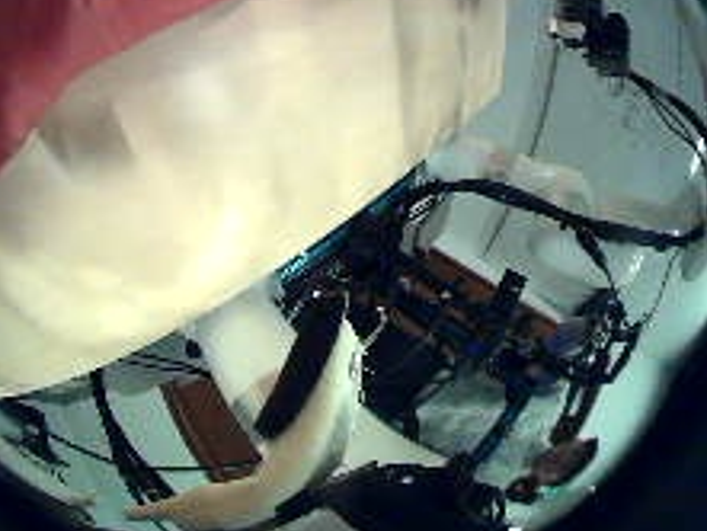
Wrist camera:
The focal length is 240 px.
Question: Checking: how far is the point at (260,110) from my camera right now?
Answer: 117 millimetres

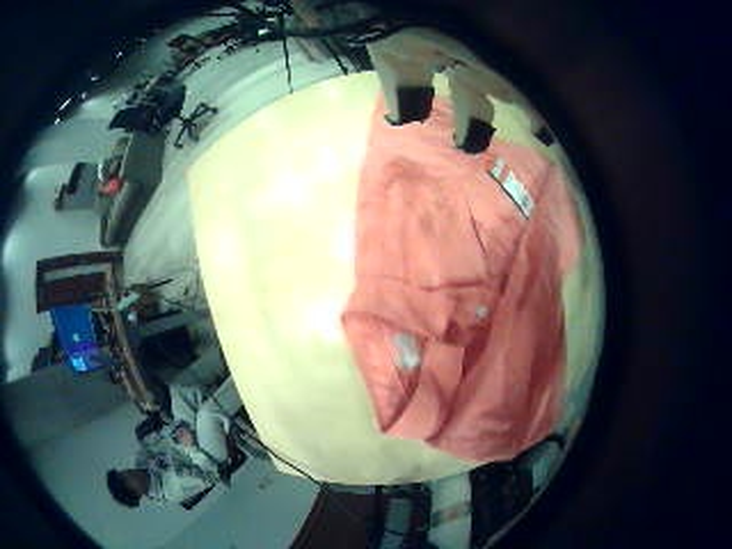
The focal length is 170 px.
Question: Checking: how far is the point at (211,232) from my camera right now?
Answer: 267 millimetres

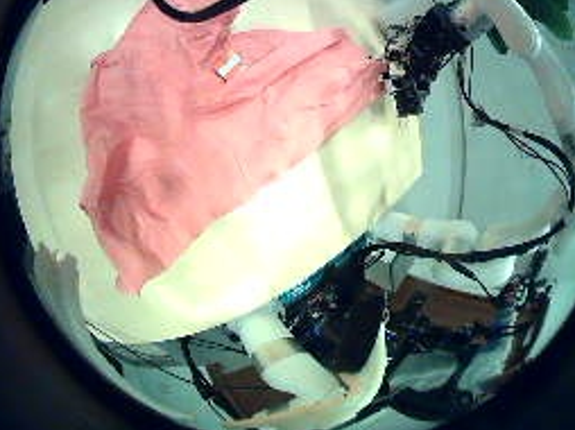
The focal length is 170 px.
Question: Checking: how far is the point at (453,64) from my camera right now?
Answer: 401 millimetres

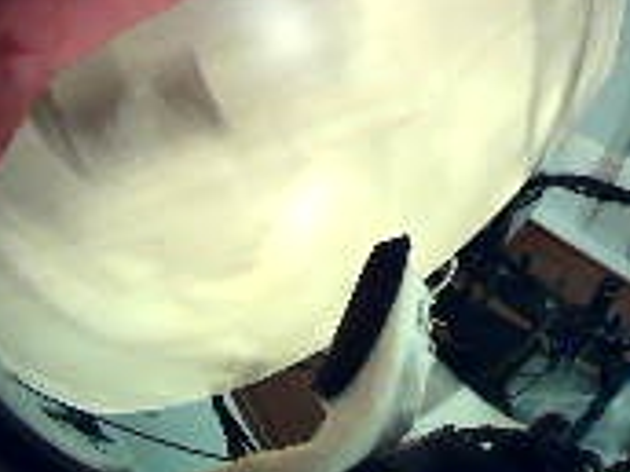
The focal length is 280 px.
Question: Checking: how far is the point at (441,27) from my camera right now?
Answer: 98 millimetres

